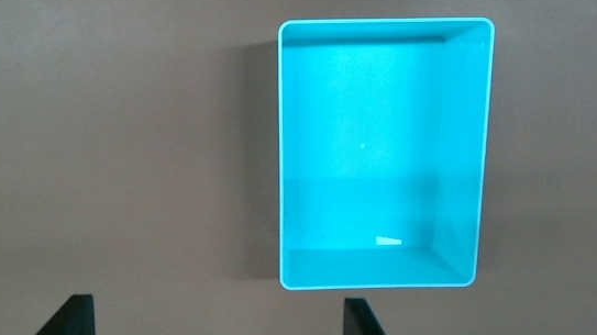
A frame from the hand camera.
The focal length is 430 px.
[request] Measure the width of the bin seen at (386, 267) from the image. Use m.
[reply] 0.25 m
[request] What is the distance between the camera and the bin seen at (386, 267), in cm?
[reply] 55 cm
